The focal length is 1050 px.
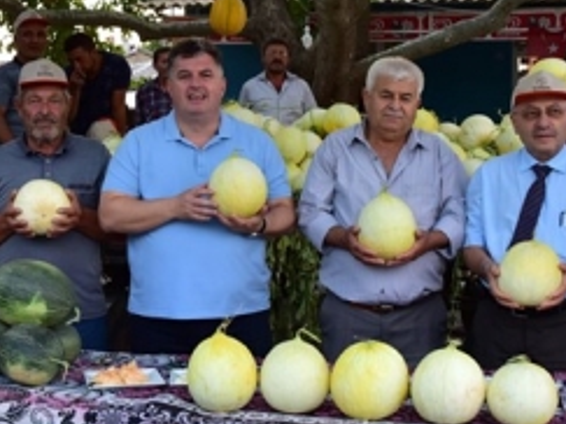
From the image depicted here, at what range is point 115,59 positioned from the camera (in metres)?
8.37

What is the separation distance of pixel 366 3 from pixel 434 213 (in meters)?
3.30

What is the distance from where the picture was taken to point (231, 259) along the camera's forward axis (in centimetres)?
455

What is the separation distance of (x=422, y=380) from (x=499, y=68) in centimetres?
1414

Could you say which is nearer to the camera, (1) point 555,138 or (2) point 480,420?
(2) point 480,420

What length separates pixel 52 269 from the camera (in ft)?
13.9

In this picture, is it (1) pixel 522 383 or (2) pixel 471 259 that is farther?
(2) pixel 471 259

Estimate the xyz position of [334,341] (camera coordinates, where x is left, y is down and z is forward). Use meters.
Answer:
(-0.22, 0.56, 4.59)

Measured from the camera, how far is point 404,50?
794 centimetres

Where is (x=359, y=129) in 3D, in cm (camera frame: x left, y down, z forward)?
(-33, -36, 468)

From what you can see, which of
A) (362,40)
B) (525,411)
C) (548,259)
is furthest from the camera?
(362,40)

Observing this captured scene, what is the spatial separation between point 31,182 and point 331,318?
1458 millimetres

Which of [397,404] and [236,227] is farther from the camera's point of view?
[236,227]

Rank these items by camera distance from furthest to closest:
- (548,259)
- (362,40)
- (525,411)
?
(362,40)
(548,259)
(525,411)

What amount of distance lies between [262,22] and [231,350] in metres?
5.00

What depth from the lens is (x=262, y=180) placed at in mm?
4408

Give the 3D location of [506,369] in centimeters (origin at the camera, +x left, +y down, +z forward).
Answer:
(-72, 51, 347)

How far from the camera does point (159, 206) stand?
14.6ft

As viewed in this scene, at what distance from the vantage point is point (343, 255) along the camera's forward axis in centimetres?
458

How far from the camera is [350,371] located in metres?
3.51

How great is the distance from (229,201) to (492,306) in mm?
1196

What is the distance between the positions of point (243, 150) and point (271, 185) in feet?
0.66

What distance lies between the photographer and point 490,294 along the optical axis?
15.1 ft
